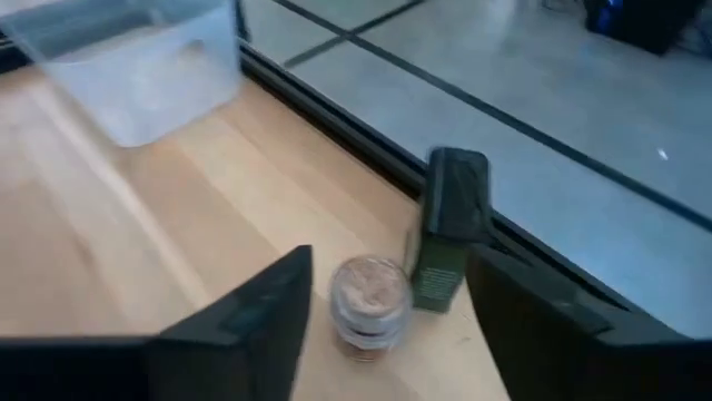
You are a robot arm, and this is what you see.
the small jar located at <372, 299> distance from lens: 16.4 centimeters.
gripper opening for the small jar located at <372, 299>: 3.9 centimeters.
